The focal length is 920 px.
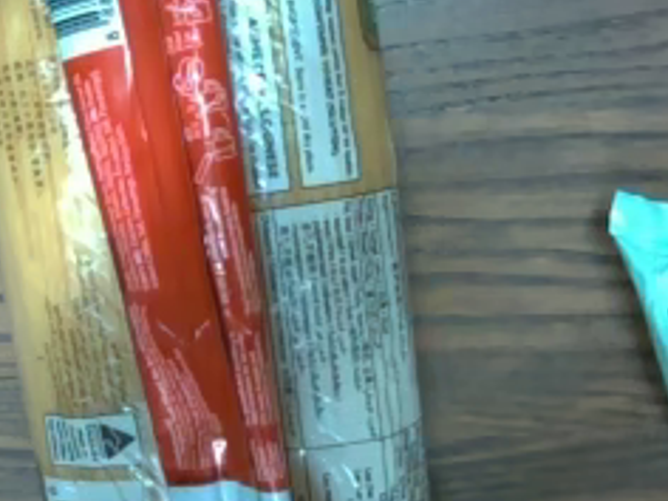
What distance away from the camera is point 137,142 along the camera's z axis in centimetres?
16.2

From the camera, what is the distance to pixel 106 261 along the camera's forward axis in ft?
0.557

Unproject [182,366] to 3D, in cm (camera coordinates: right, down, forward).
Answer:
(-2.9, 2.2, 16.9)

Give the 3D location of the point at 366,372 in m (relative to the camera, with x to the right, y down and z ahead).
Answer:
(0.005, 0.024, 0.182)

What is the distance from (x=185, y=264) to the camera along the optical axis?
165 mm

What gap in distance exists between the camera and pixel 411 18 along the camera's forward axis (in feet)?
0.665

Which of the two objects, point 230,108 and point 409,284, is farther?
point 409,284

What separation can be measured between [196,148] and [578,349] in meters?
0.100

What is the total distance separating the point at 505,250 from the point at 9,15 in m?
0.114

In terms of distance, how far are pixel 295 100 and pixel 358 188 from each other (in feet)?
0.068

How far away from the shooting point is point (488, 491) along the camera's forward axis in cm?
21.5

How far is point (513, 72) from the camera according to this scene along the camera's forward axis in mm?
205

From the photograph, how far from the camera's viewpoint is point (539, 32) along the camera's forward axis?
0.669 ft

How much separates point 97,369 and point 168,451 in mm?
21

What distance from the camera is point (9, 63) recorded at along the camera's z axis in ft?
0.557

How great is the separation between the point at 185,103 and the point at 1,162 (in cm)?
4.4

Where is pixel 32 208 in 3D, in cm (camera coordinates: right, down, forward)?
(-6.0, -0.9, 17.5)

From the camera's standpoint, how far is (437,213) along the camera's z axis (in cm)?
20.8

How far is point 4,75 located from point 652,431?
0.158 m
